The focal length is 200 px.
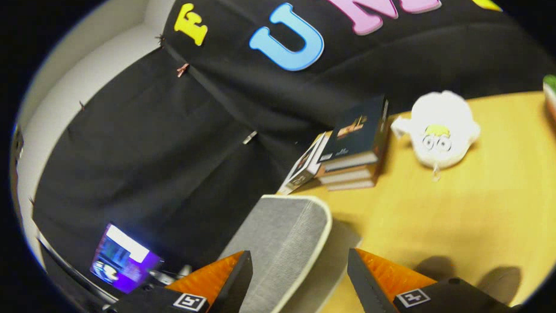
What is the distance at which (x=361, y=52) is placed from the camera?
550 mm

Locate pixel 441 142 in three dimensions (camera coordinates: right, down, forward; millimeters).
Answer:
(308, -40, 282)

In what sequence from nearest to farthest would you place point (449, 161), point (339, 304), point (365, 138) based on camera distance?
1. point (339, 304)
2. point (449, 161)
3. point (365, 138)

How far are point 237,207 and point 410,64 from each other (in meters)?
1.159

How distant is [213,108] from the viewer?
120.8 centimetres

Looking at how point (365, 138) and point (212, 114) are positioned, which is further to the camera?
point (212, 114)

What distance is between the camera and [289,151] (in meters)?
1.206

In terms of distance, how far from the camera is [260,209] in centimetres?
43.0

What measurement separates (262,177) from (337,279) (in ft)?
3.093

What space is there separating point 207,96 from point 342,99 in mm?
882

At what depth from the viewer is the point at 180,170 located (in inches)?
41.43

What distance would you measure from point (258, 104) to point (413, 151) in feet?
2.916

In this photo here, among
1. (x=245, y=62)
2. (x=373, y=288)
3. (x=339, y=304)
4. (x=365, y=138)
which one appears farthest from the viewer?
(x=245, y=62)

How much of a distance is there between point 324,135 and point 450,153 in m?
0.415

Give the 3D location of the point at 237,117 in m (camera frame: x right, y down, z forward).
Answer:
(-0.257, -0.287, 1.217)

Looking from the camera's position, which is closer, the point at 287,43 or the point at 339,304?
the point at 339,304

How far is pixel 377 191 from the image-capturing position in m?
0.428

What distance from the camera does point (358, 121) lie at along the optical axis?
0.523 m

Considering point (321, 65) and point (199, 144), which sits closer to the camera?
point (321, 65)

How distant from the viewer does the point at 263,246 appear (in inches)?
12.12

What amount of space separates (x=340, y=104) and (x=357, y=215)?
0.568 m

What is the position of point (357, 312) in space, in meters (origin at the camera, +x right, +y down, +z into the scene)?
(0.124, 0.301, 0.211)

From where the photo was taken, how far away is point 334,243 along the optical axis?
311mm
